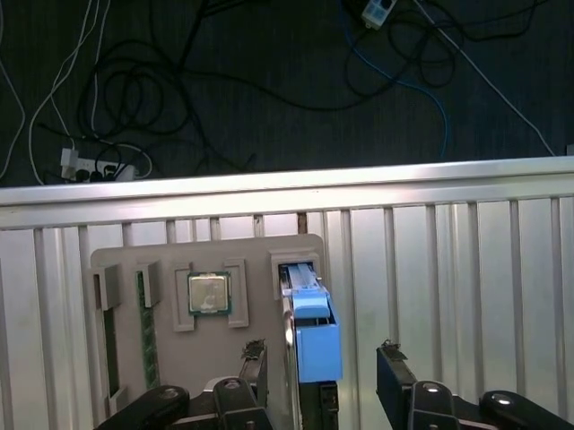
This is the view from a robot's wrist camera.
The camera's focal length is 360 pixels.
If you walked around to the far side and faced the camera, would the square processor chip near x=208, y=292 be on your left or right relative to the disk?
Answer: Right
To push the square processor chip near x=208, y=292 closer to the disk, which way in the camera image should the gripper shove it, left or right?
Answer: Right
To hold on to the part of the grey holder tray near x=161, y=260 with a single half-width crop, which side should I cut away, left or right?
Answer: Right
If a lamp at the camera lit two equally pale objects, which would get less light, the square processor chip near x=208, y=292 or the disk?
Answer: The square processor chip
